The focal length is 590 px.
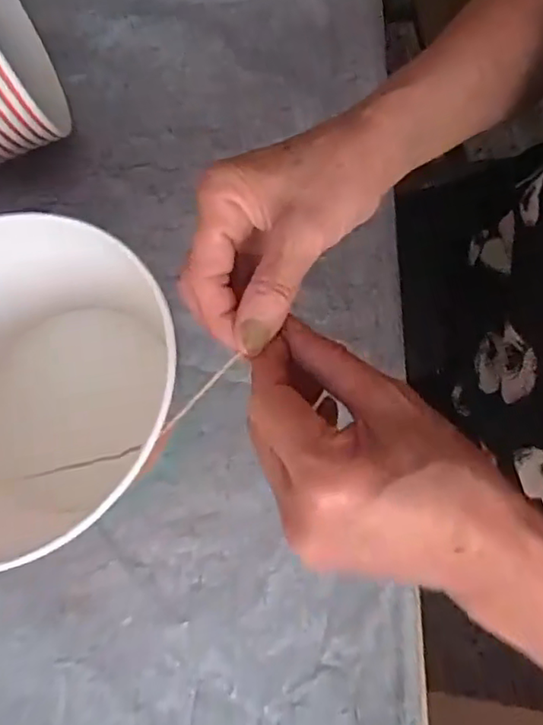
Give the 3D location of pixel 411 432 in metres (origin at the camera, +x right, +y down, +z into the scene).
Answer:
(0.059, 0.025, 0.256)

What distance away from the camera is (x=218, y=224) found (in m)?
0.28

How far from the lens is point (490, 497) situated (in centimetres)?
25.3

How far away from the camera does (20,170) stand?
44.9 cm

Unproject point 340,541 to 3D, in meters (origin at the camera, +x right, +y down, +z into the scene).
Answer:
(0.027, 0.062, 0.248)

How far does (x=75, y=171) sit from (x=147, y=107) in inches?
3.21

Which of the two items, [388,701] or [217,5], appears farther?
[217,5]

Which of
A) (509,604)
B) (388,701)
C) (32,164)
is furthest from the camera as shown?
(32,164)

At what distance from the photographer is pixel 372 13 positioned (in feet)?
1.53

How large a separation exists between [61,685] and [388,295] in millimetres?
306

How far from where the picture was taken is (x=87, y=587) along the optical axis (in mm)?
410

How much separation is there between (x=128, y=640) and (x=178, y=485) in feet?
0.28

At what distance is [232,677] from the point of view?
1.328 ft

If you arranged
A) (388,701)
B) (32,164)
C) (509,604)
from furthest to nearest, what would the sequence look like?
(32,164) → (388,701) → (509,604)

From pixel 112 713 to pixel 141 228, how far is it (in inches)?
11.69

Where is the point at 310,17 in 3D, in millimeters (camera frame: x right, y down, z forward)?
(35, -313, 469)

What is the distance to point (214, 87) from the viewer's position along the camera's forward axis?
465mm

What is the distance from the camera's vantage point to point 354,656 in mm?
403

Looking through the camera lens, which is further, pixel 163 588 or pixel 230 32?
pixel 230 32

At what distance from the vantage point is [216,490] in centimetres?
42.0

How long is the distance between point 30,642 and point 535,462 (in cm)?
32.4

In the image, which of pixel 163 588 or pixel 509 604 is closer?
pixel 509 604

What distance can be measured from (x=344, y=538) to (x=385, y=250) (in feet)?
0.78
